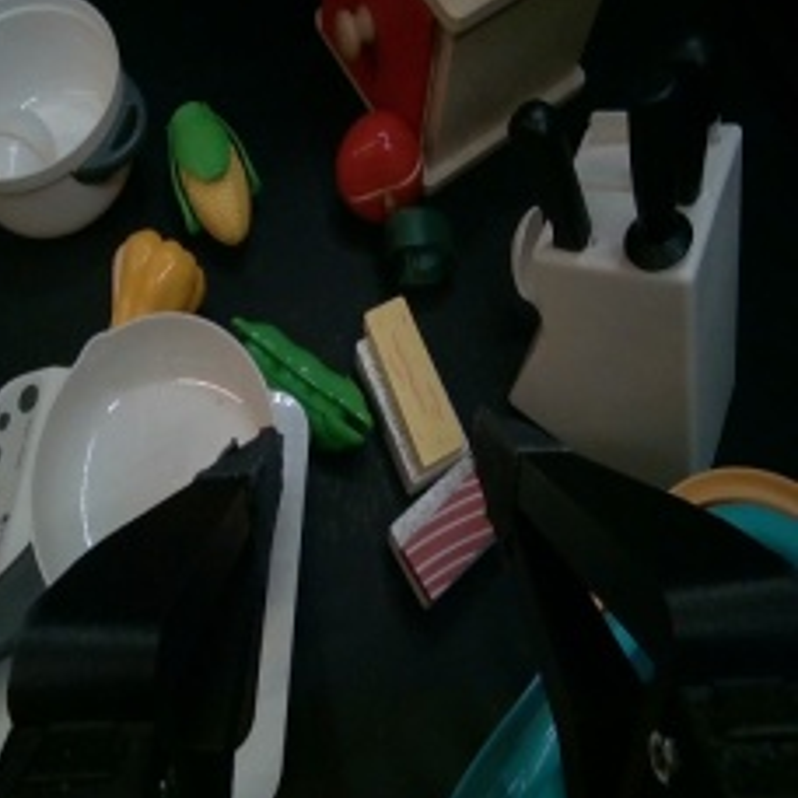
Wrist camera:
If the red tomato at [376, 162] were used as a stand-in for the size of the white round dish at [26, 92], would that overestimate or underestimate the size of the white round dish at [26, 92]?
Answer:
underestimate
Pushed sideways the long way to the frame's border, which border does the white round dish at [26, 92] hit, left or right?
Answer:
right
